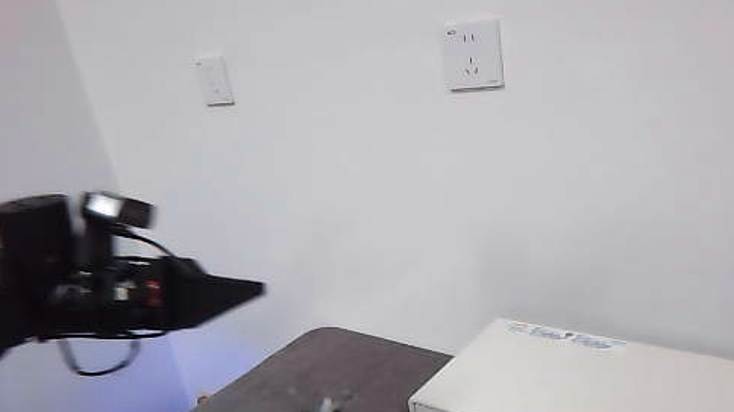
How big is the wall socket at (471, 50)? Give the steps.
Physical size ≈ 8.4 cm
Edges: (469, 21), (475, 87)
Size in the image = √((475 - 469)² + (87 - 21)²) = 66 px
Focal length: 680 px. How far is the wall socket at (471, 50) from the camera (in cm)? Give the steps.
Depth = focal length · physical size / size in the image = 680 · 8.4 / 66 = 86.5 cm
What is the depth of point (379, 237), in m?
1.159
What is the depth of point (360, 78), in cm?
104.0
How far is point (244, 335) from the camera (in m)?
1.558
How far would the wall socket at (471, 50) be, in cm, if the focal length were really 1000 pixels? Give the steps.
Depth = focal length · physical size / size in the image = 1000 · 8.4 / 66 = 127.3 cm
